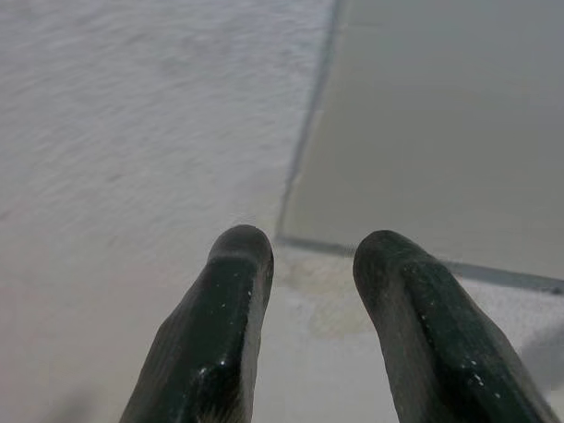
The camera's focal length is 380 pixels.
Q1. What's the camera's distance to the point at <35, 84>, in inches? Leave out the unit.
A1. 4.9

Q2. I'm trying to figure out how much farther back the point at <539, 220> is than the point at <293, 15>. Any idea, in inches? Leave out the unit.
A2. 1.6

Q3. From where the camera sits, does the point at <121, 244> lie nearer than the point at <151, 19>? (yes/no)
A3. no

